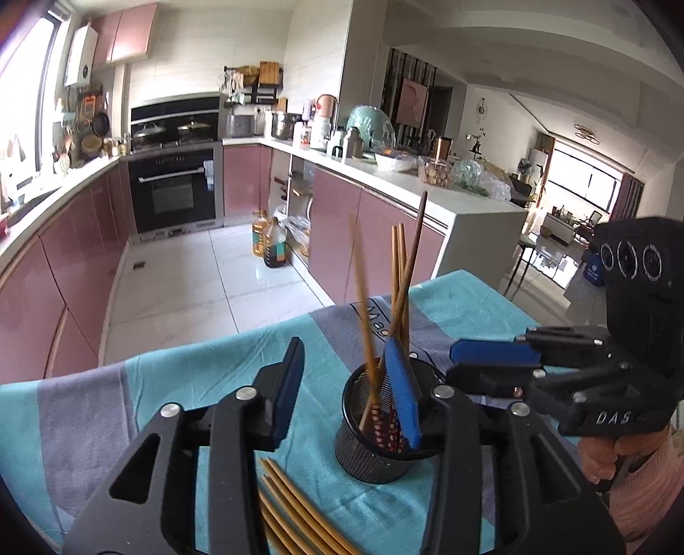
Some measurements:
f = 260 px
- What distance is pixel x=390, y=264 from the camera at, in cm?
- 90 centimetres.
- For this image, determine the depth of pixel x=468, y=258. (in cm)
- 77 centimetres.
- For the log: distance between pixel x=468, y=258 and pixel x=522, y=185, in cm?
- 218 centimetres.
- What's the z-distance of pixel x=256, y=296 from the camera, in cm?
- 149 centimetres.
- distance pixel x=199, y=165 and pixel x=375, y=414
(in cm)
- 221 centimetres.
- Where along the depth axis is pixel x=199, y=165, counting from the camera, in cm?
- 174 centimetres.
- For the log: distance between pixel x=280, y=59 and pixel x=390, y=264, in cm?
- 253 centimetres.
